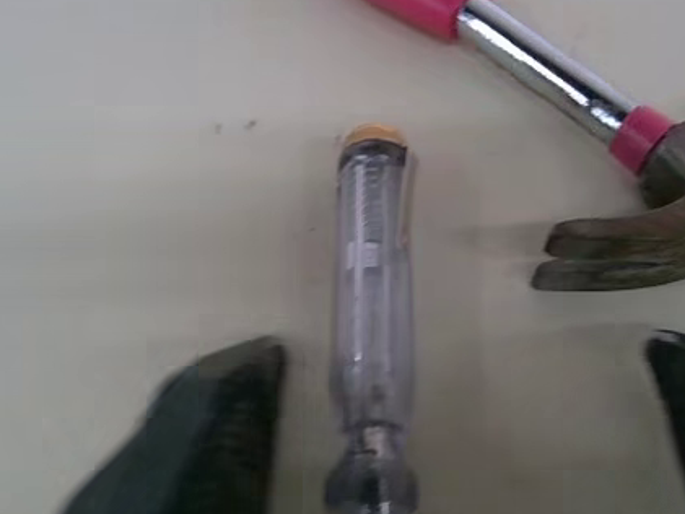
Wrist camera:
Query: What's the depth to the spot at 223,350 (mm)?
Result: 101mm
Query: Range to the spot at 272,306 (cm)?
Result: 10.7cm
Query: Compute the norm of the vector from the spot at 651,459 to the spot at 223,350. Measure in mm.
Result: 67mm
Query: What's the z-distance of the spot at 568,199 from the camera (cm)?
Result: 11.4cm
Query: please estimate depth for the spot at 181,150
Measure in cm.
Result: 12.5cm
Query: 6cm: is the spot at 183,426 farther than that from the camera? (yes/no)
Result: Yes
